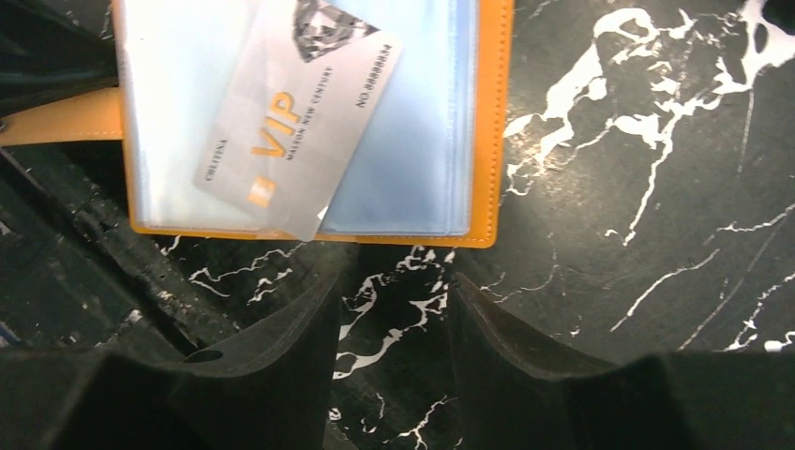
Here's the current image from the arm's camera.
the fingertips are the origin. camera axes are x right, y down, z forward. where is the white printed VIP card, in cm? (-2.7, -8.2, 0.1)
